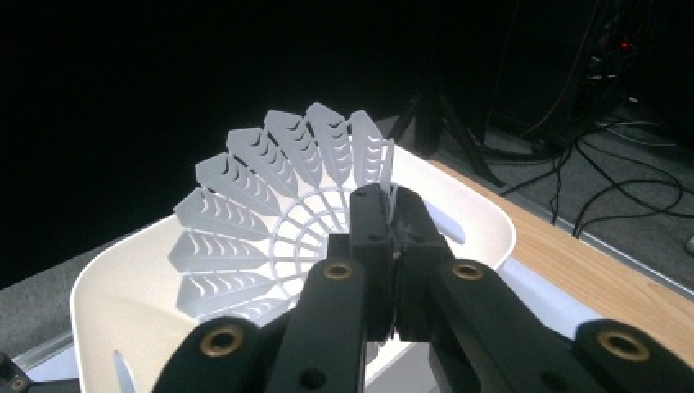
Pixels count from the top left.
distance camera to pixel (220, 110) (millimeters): 1150
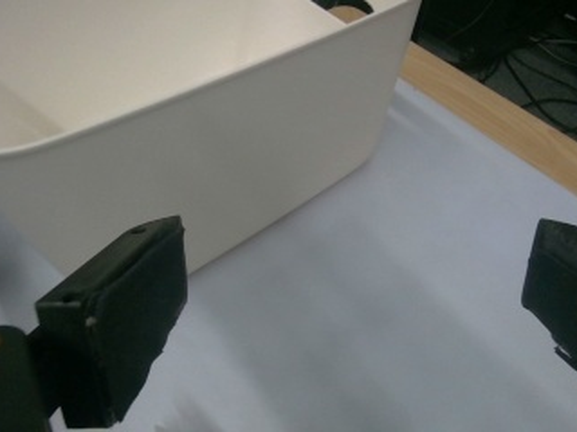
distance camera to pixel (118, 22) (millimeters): 297
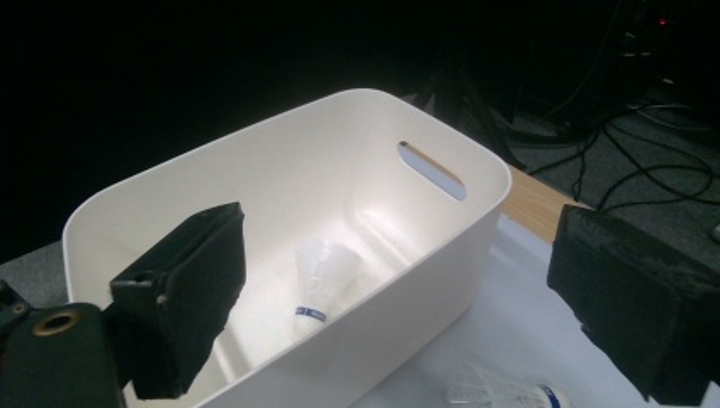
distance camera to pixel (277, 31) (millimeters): 1129
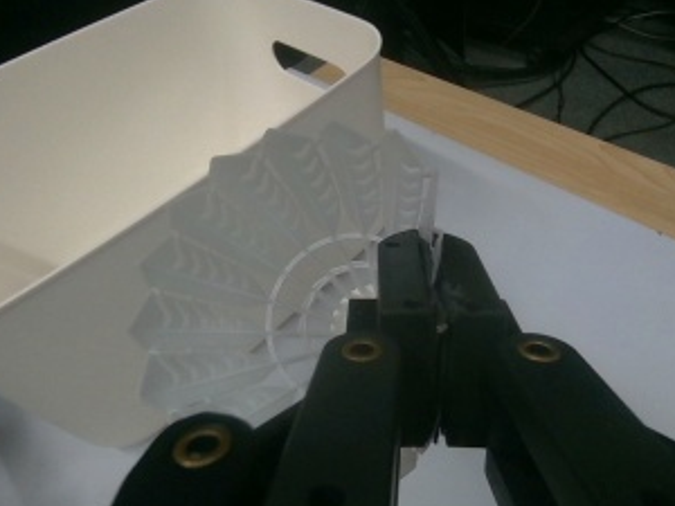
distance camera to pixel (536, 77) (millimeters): 1489
